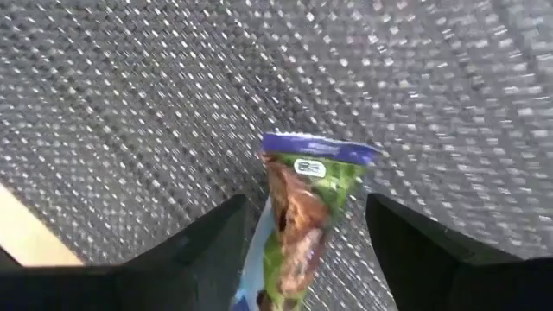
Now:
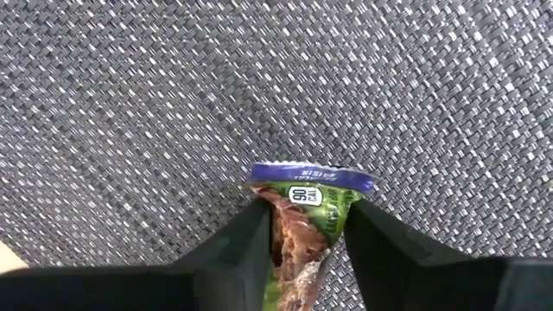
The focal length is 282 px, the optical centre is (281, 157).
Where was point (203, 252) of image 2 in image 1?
on the gripper
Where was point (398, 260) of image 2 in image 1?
on the gripper
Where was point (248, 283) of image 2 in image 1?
on the gripper
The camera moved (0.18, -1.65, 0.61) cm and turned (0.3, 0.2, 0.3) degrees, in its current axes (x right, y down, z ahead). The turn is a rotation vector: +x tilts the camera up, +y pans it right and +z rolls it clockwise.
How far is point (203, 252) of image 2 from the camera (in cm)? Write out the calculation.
In image 1: it moves with the camera, so can't triangulate
Depth ≈ 6.2 cm
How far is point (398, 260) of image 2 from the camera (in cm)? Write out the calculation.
In image 1: it moves with the camera, so can't triangulate
Depth ≈ 6.3 cm
